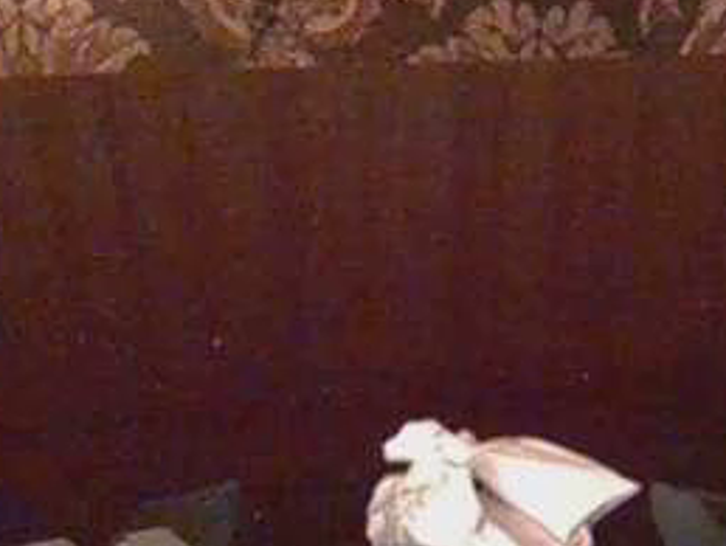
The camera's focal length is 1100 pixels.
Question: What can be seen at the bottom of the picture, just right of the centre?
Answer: It is a crumpled-looking white object with a pinkish, pointed flap on its right side.

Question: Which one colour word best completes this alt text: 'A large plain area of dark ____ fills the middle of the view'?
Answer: Maroon

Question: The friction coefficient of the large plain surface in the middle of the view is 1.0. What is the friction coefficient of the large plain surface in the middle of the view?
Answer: Its friction coefficient is 1.0.

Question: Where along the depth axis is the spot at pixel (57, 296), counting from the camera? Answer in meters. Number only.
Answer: 0.341

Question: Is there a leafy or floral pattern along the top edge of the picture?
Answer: Yes, a leafy or floral pattern runs along the top edge.

